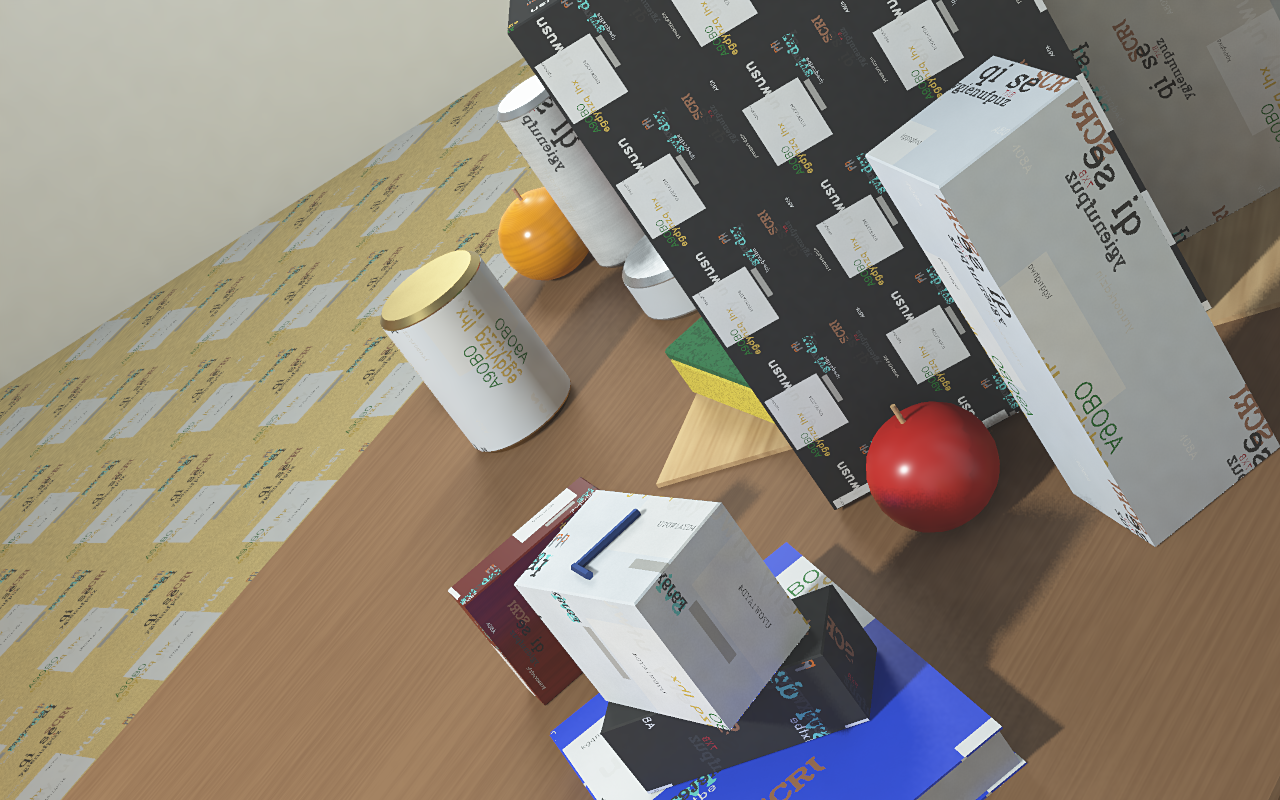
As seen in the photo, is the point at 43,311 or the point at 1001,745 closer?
the point at 1001,745

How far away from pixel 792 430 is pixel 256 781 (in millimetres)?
374

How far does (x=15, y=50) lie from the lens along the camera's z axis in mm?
4458

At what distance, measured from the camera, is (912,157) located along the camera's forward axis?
82.8 cm

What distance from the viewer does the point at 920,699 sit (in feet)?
2.786

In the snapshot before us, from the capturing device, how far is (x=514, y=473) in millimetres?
1274

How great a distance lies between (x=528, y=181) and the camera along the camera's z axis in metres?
3.892

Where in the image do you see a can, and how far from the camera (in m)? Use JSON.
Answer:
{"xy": [569, 173], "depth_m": 1.391}

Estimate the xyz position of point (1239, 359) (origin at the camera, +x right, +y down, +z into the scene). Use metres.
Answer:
(0.270, -0.018, 0.947)

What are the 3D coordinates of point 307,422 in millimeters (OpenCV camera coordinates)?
(-565, 38, 3566)

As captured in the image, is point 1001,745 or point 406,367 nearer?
point 1001,745

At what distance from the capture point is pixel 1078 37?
99.4 centimetres

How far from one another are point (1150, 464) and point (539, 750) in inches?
13.18

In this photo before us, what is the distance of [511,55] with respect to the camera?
14.870ft

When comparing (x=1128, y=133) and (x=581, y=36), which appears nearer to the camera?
(x=581, y=36)

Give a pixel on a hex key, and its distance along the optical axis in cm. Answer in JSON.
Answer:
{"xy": [603, 545], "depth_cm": 84.7}

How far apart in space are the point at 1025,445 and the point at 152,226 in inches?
153.68

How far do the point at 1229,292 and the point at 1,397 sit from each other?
4.142 metres

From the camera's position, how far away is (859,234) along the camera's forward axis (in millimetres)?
961
